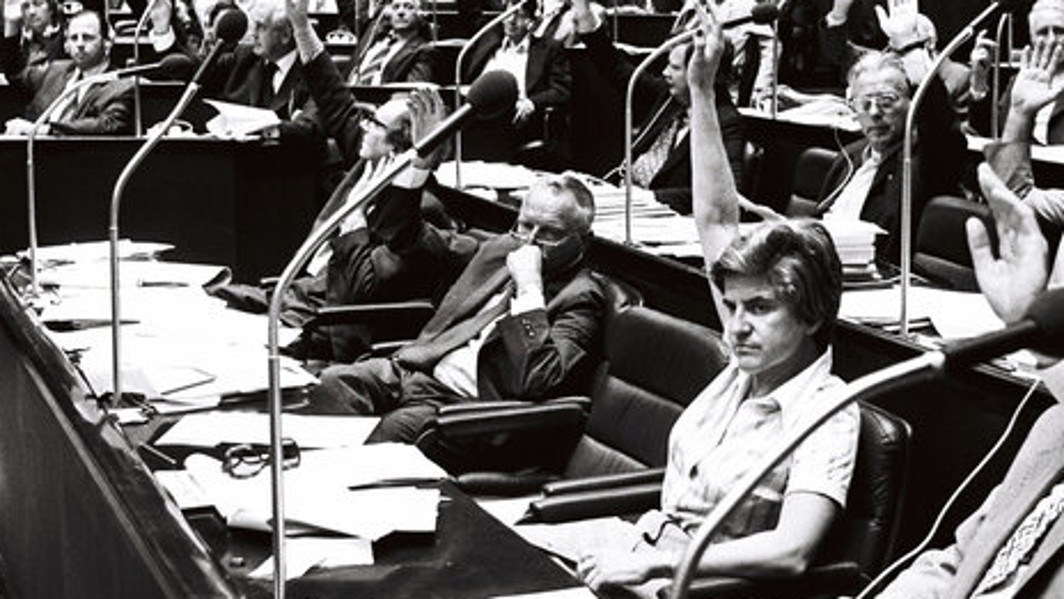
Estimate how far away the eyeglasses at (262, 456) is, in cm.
289.0
